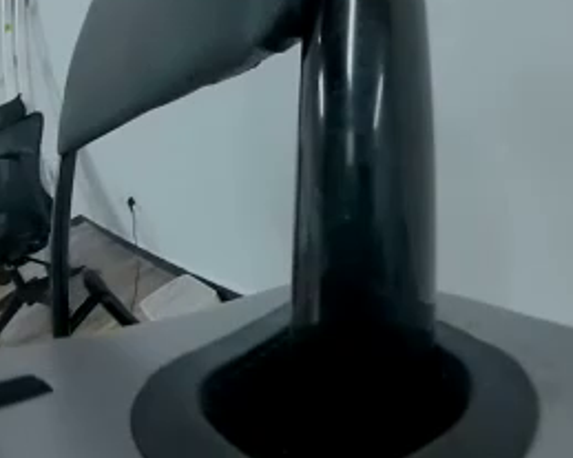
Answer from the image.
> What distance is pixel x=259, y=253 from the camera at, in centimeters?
85.8 cm
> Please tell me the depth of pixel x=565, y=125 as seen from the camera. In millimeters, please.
274 mm
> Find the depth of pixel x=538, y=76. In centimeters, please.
26.4 cm
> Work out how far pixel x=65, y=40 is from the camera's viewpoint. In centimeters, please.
129.0 cm
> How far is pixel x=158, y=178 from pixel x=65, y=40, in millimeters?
937 mm
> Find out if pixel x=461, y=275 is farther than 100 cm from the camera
no
